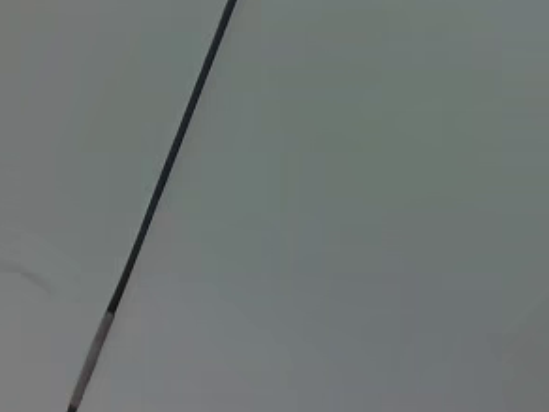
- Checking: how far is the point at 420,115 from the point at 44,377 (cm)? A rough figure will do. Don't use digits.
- Twenty centimetres.
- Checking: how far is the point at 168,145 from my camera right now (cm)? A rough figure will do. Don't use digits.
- Fifty centimetres.
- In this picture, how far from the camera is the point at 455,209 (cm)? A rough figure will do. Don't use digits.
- Fifty centimetres.
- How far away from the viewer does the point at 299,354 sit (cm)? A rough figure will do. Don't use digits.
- Fifty-two centimetres.
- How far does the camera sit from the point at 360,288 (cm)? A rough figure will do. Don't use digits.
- Fifty-one centimetres.
